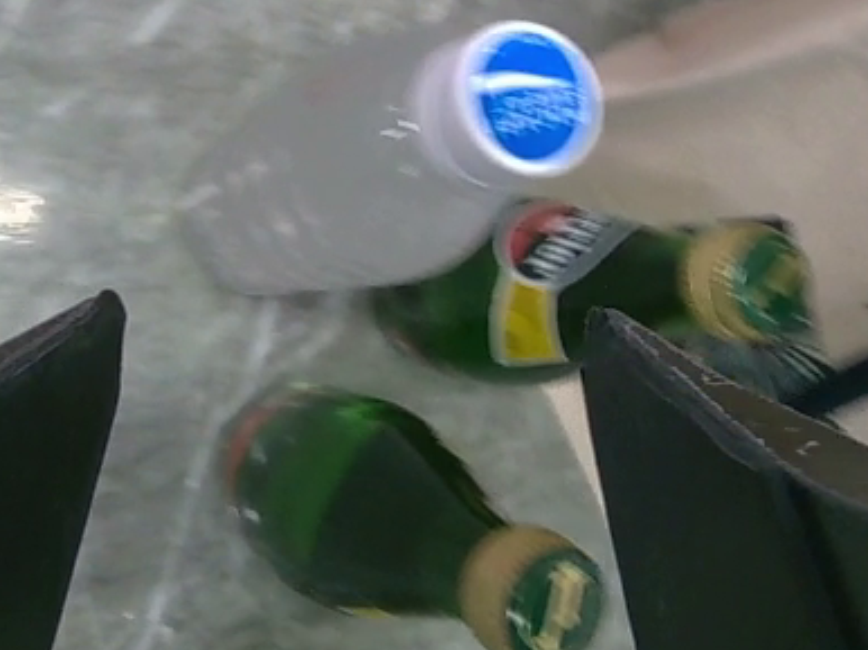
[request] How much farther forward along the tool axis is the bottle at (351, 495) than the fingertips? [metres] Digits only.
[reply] 0.014
